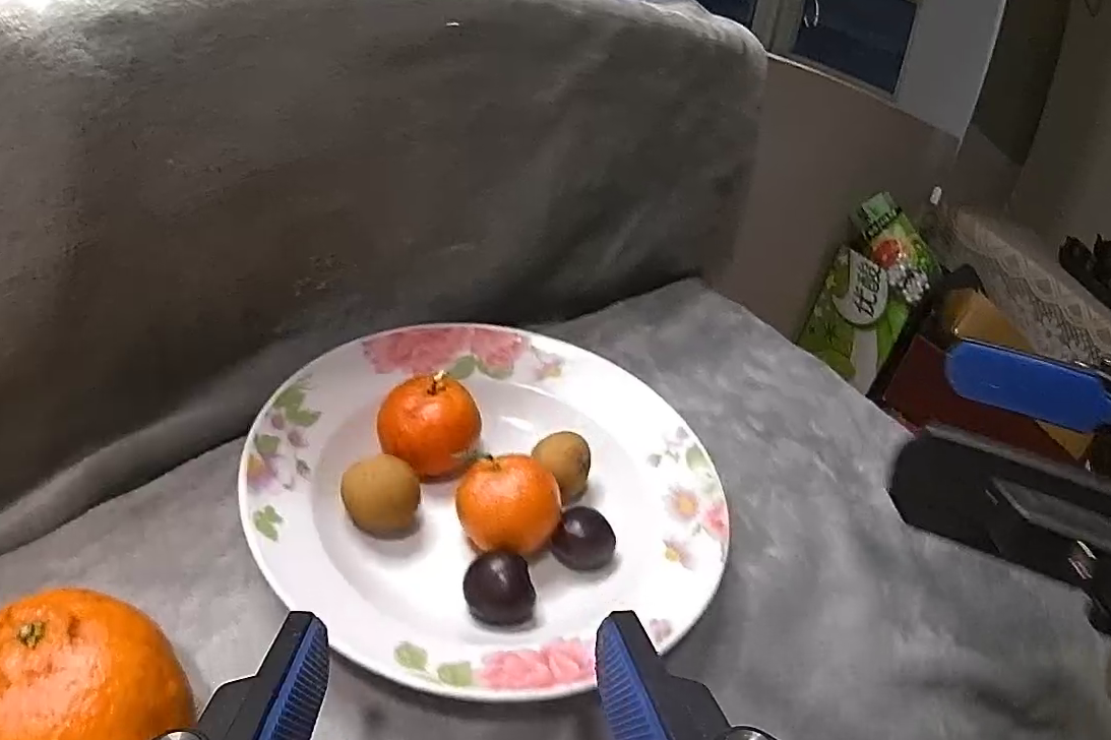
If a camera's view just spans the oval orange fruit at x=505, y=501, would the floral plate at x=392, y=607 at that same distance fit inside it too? no
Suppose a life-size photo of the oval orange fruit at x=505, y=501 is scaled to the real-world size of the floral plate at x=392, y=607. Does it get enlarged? yes
